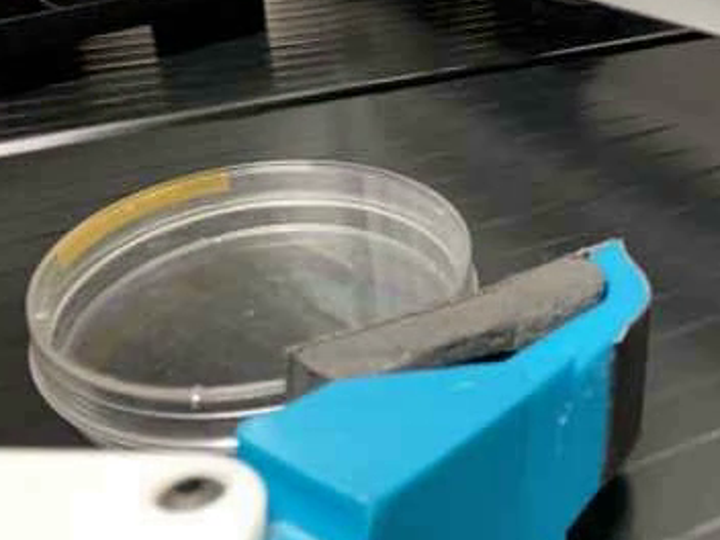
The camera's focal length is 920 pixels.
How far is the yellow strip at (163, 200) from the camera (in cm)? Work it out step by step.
Physical span ≈ 4.7 cm
Edge pixels: (53, 252), (224, 172)
Span in pixels = √((224 - 53)² + (252 - 172)²) = 189 px
Depth = focal length · physical span / span in pixels = 920 · 4.7 / 189 = 22.9 cm
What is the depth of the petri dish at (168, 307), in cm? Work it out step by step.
Physical span ≈ 9.5 cm
Edge pixels: (50, 404), (400, 176)
Span in pixels = √((400 - 50)² + (404 - 176)²) = 418 px
Depth = focal length · physical span / span in pixels = 920 · 9.5 / 418 = 20.9 cm
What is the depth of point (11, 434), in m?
0.184
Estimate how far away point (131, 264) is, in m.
0.217
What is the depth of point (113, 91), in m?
0.358
